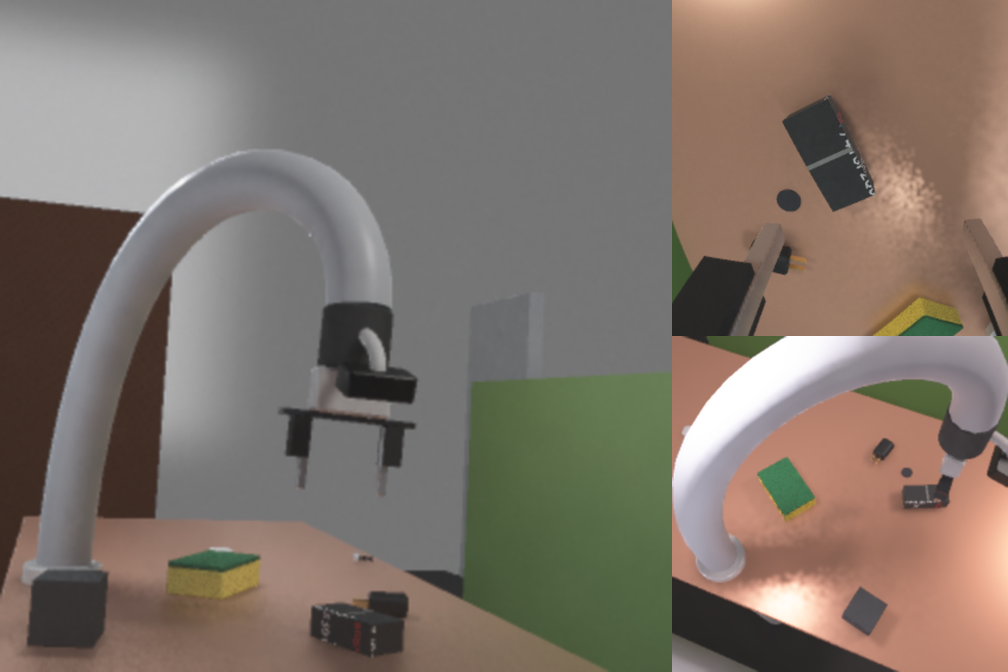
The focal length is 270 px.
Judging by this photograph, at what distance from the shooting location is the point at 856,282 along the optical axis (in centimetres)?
29.8

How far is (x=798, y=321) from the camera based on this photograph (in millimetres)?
333

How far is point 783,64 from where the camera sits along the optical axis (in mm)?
211

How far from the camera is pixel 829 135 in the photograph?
0.20 metres

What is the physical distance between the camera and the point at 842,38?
7.93 inches

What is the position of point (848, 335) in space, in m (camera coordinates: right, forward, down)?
(0.007, 0.343, 0.242)

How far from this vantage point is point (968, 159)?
0.775ft

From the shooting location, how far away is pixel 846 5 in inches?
7.50

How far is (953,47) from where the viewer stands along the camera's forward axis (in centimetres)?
19.9

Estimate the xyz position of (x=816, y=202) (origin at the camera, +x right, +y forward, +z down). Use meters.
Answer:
(-0.023, 0.258, 0.033)

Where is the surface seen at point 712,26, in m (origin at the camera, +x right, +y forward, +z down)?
(-0.116, 0.200, -0.120)

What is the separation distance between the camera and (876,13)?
0.630 ft
